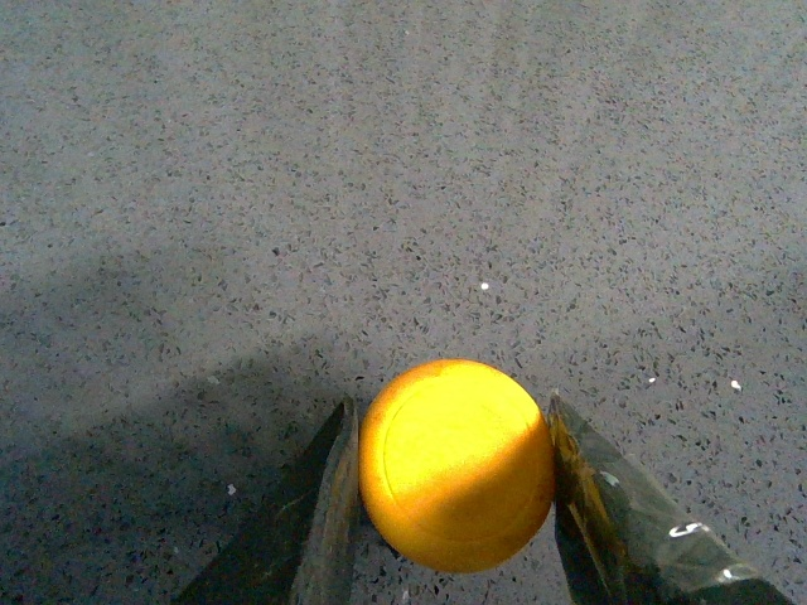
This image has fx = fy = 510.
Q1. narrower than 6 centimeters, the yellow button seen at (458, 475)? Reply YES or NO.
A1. YES

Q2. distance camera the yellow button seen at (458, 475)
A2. Around 3.5 inches

